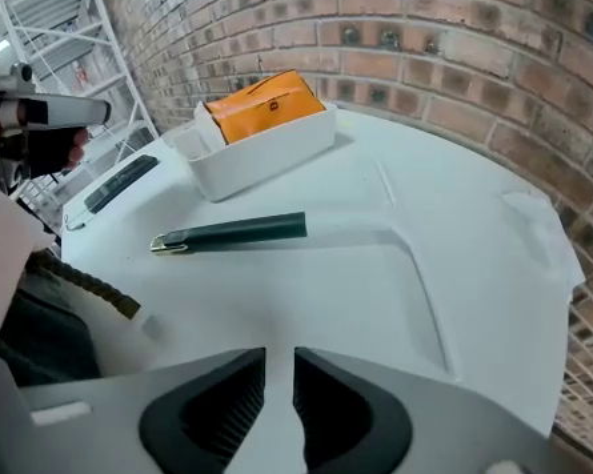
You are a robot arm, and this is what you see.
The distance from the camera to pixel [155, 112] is 108.2 centimeters.
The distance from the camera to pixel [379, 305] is 13.3 centimeters.
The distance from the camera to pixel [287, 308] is 13.5 centimeters.
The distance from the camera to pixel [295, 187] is 22.7 centimeters.
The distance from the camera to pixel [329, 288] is 14.4 centimeters.
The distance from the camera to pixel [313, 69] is 38.6 centimeters.
